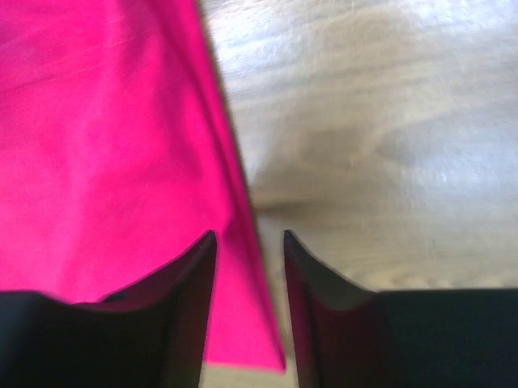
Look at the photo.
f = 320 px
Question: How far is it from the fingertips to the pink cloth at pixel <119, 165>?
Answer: approx. 7.9 cm

